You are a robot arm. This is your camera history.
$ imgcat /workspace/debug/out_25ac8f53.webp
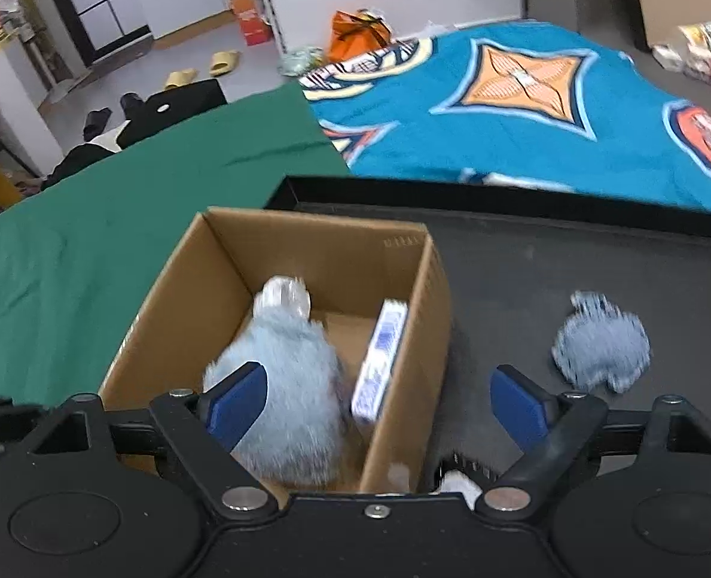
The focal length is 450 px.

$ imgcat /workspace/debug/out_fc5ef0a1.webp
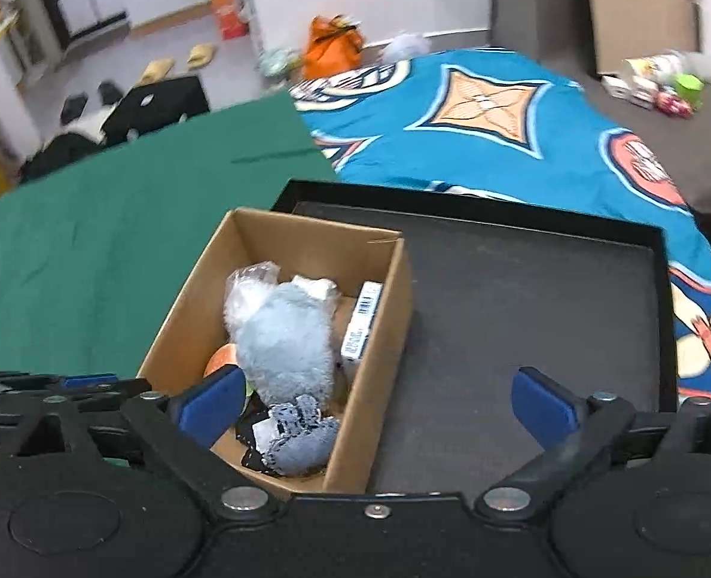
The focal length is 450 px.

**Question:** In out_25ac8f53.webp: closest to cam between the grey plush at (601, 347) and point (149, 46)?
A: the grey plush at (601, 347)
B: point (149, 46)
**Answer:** A

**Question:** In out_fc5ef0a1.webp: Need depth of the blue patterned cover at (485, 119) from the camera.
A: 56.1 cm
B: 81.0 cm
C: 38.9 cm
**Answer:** A

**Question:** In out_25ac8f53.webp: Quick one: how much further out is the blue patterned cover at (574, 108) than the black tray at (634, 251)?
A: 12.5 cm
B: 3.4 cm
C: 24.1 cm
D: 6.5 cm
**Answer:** A

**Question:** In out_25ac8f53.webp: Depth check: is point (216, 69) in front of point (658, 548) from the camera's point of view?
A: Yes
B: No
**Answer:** B

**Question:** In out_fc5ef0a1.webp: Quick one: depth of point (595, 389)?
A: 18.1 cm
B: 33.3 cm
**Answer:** B

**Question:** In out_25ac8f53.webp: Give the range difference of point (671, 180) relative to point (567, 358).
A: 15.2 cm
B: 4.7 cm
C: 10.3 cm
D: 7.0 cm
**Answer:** D

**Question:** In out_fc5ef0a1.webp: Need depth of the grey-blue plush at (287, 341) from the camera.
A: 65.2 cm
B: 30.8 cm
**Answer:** B

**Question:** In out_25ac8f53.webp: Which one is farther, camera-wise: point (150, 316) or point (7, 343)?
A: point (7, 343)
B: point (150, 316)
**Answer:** A

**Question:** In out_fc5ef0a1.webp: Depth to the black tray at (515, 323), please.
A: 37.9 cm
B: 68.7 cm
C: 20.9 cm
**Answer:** A

